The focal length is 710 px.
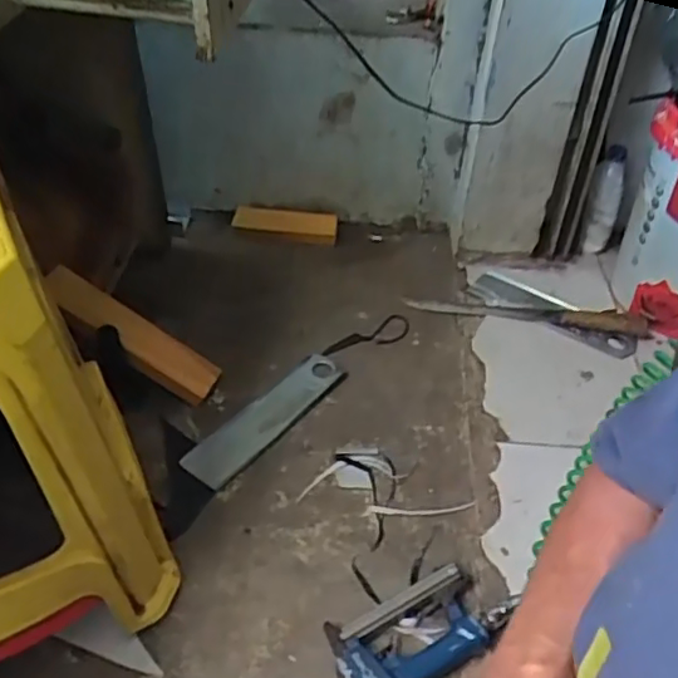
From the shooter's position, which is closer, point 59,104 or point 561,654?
point 561,654

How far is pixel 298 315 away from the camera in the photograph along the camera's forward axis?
1280 millimetres

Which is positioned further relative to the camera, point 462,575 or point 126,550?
point 462,575

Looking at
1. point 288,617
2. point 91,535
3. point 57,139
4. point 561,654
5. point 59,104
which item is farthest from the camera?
point 57,139

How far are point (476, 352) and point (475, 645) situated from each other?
535 mm

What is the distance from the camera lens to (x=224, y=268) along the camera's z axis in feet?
4.326

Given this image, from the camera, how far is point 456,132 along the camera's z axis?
4.446 ft

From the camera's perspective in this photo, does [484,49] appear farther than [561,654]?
Yes

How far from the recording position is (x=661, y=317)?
1251 millimetres

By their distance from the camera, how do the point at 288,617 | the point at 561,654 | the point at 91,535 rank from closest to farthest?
the point at 561,654
the point at 91,535
the point at 288,617

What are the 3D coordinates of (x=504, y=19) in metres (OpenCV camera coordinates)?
(0.283, -0.548, 1.221)

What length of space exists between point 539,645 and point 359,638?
1.612 ft

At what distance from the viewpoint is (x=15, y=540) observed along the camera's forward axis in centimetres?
67.6

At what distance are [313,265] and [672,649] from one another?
1.162 meters

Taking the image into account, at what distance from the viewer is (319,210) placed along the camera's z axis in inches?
58.35

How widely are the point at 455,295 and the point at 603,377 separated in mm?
307

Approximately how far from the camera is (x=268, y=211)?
145.4cm

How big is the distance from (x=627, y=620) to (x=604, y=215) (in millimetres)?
1265

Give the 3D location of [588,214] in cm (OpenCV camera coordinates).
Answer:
(49.4, -24.8, 141.1)

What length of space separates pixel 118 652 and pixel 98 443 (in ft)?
0.867

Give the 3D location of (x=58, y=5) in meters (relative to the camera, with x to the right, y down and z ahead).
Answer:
(-0.273, -0.324, 0.693)

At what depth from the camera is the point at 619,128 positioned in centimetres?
131.7

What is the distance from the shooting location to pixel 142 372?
1.051 meters
